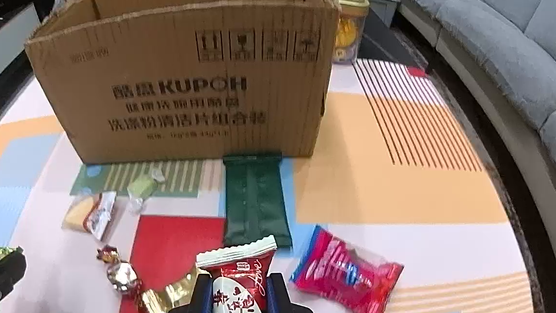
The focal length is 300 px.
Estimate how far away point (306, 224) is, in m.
0.24
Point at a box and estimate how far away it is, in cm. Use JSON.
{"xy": [209, 61], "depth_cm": 18.8}
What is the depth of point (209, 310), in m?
0.10
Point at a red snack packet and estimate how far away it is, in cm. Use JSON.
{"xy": [238, 269], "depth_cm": 11.7}
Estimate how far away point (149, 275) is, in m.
0.22
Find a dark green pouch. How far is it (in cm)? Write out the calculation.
Pixel: (254, 190)
Endpoints: (225, 201), (284, 200)
Apparent size = √((284 - 225)² + (201 - 200)²) = 59 px
True size ≈ 4.7 cm
Depth = focal length · true size / apparent size = 300 · 4.7 / 59 = 23.9 cm
